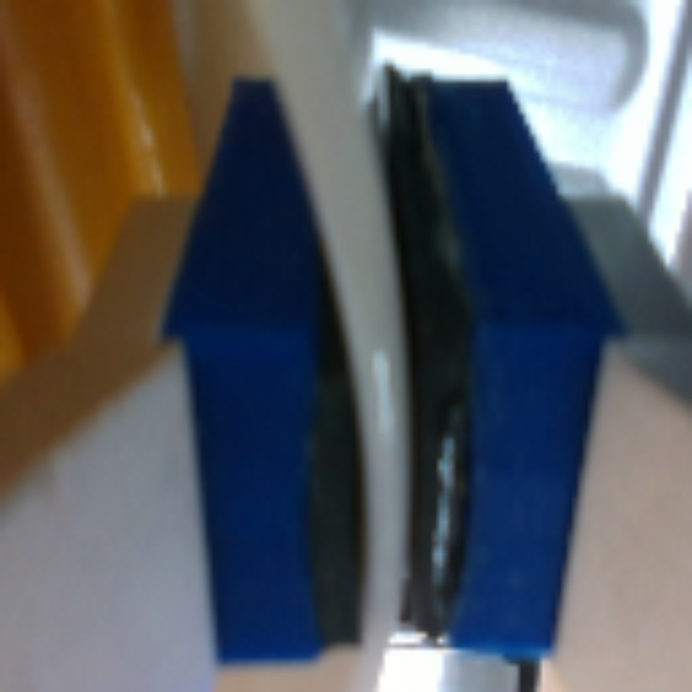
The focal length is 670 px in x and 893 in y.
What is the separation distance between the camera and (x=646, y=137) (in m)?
0.224

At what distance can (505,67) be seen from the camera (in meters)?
0.212

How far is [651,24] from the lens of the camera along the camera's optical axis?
0.700ft

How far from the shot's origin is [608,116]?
0.220m

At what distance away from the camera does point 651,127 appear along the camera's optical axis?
0.223 metres

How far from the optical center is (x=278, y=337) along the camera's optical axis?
6.1 centimetres

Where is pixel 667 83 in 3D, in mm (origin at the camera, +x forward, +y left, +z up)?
(220, -105, 64)

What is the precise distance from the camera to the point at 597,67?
21.5 centimetres

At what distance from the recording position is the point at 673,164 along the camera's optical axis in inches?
8.99

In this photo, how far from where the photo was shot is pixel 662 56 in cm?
21.7

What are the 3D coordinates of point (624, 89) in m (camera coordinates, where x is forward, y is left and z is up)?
(0.218, -0.090, 0.062)
